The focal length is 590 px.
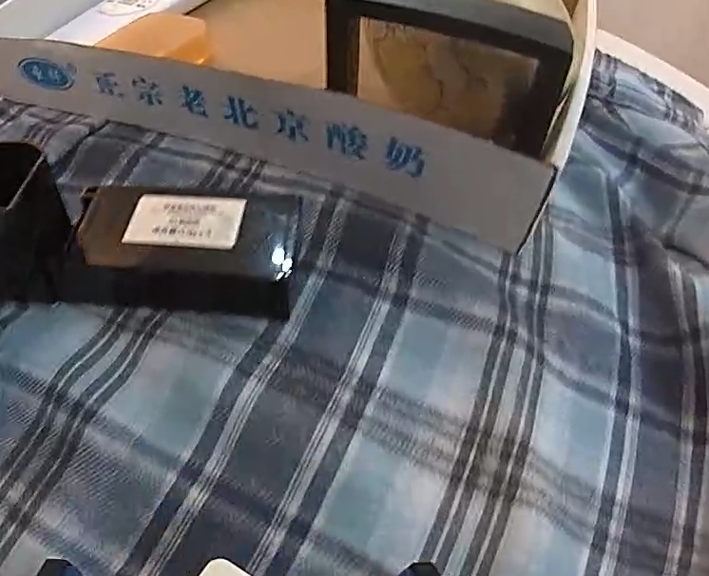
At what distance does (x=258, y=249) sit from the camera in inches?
6.02

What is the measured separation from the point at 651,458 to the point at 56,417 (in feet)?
0.533

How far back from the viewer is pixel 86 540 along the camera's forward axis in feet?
0.373

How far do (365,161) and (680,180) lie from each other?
0.127m

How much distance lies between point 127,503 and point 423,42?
0.152 metres

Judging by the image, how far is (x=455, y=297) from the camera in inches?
6.68

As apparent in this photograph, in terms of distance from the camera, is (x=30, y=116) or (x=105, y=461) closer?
(x=105, y=461)

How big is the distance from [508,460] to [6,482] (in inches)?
4.99

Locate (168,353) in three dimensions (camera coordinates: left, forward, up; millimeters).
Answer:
(49, 148, -17)

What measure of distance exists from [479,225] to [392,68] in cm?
5.6

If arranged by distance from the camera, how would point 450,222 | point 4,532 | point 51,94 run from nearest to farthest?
point 4,532
point 450,222
point 51,94

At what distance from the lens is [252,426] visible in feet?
0.451

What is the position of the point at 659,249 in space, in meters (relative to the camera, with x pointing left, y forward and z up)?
(-0.106, 0.185, 0.019)

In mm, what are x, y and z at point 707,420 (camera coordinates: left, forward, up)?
(-109, 151, -32)

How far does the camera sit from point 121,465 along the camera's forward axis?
0.127 m

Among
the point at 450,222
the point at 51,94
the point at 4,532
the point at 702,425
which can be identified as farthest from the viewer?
the point at 51,94

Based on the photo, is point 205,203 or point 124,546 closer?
point 124,546

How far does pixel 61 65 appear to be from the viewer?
0.196 m

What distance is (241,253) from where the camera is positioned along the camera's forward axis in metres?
0.152

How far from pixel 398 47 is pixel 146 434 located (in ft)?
0.438

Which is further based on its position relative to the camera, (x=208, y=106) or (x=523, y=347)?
(x=208, y=106)

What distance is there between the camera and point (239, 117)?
0.616 ft

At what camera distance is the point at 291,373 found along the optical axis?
148mm
